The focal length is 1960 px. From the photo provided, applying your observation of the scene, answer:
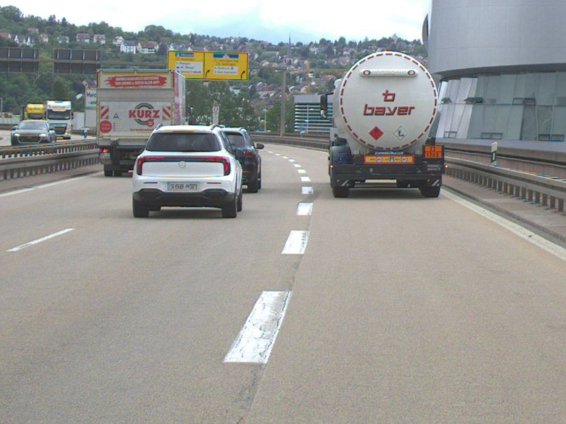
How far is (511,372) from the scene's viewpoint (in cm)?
1264

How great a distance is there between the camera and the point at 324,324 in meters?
15.8

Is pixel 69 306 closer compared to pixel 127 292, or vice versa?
pixel 69 306

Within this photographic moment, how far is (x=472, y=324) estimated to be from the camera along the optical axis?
15.7m

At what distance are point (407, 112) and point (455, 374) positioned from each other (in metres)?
31.6

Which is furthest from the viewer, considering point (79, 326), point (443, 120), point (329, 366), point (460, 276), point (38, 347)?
point (443, 120)

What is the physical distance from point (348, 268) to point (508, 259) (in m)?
2.60

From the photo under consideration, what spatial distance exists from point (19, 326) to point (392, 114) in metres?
29.1

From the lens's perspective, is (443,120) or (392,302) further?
(443,120)

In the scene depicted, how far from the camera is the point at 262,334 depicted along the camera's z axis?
1504 cm

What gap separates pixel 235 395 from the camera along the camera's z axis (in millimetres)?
11502

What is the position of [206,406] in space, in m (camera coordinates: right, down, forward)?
(-0.43, 1.08, 11.06)

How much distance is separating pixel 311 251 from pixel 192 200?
932cm

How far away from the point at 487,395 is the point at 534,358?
1862mm

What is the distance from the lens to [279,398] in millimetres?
11357

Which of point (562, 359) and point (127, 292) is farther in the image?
point (127, 292)

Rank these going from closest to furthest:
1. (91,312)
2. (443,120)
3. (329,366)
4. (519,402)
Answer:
(519,402), (329,366), (91,312), (443,120)

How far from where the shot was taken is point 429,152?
44.0 metres

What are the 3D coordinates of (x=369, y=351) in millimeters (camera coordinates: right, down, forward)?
(610, 981, 13848)

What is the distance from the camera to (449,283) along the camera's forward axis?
19789mm

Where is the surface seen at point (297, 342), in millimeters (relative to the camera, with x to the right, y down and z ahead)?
(109, 951, 14468)

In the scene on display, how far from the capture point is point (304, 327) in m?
15.4

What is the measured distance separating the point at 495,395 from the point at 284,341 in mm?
3181
